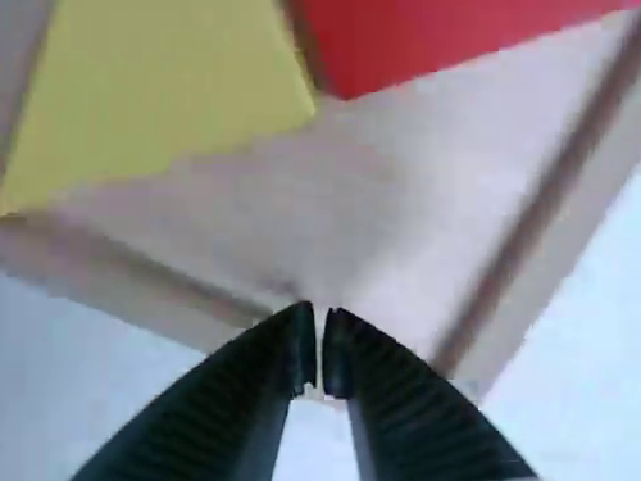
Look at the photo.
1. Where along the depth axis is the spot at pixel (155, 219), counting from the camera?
5.3 in
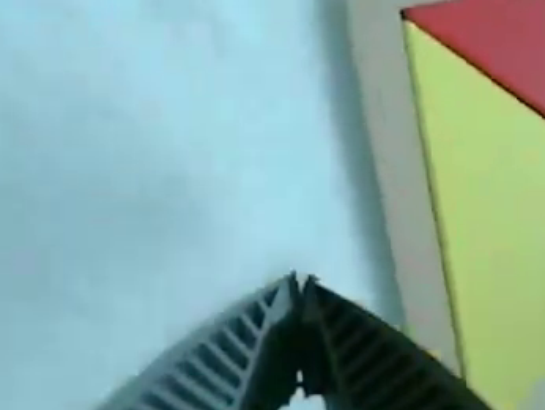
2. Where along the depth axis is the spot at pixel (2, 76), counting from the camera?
5.4 in
